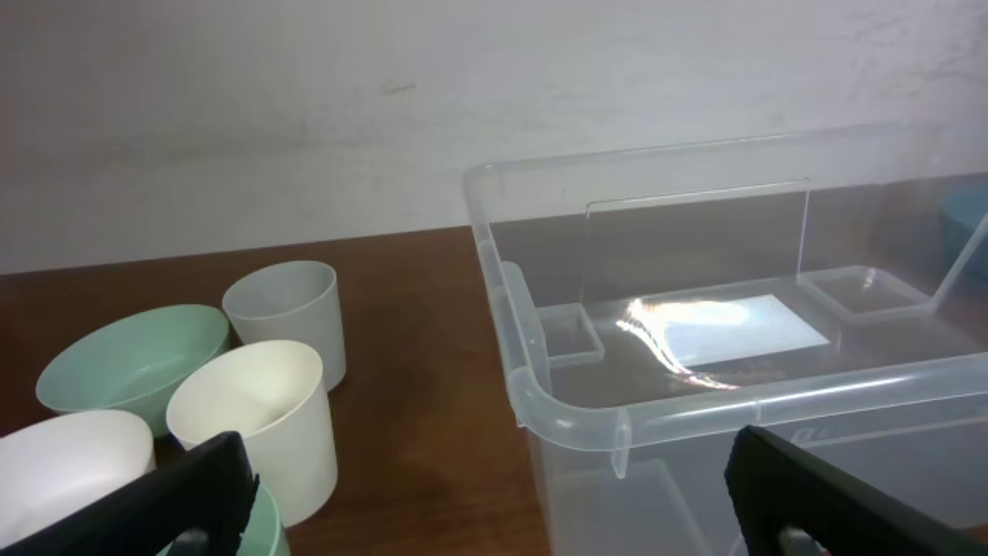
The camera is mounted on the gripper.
Pulling the cup to centre it in the picture: is the leading edge its right or left side?
[A] right [B] left
Answer: [A] right
After a pan to centre the cup that goes twice as far as needed, on which side of centre does the cup end up, left or right?
[A] left [B] right
Answer: [B] right
To tow the container @ (732, 291) toward the nearer side edge of the picture, do you pull it right?
[A] yes [B] no
Answer: [A] yes
